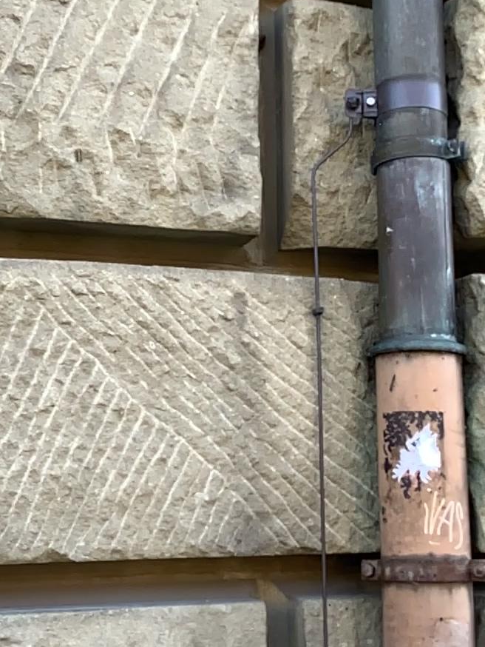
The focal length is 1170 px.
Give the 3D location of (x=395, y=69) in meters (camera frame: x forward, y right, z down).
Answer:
(1.94, 0.26, -0.43)

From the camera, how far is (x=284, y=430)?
73.0 inches

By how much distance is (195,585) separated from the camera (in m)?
1.81

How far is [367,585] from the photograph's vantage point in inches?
73.6

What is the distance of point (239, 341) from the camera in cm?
185

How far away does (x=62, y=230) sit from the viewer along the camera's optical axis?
1.91 meters

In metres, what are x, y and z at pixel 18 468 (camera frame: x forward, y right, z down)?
(1.71, -0.32, 0.21)

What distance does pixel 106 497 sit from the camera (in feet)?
5.74

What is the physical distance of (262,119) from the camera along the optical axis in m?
1.95

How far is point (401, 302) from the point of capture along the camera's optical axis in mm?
1926

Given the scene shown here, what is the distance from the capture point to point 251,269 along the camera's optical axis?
77.1 inches
